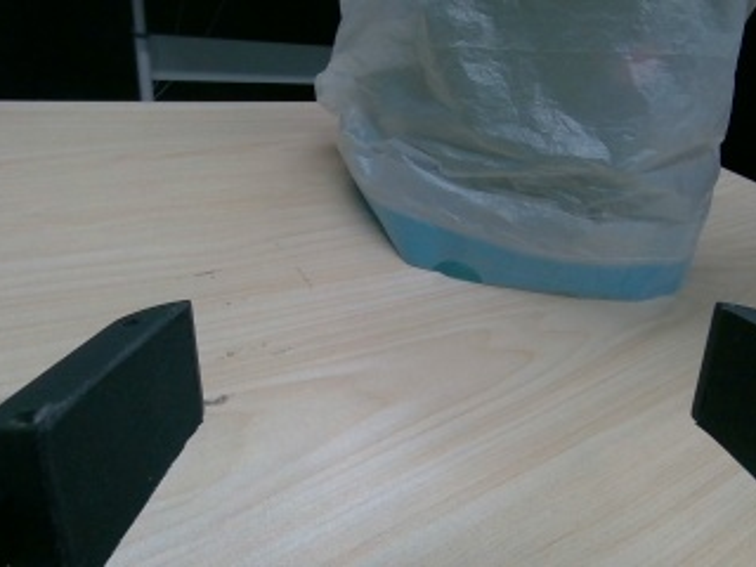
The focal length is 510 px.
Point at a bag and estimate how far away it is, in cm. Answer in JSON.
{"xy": [539, 131], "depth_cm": 25.1}
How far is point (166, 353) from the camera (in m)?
0.079
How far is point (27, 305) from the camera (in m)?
0.214
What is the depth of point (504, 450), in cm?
19.8
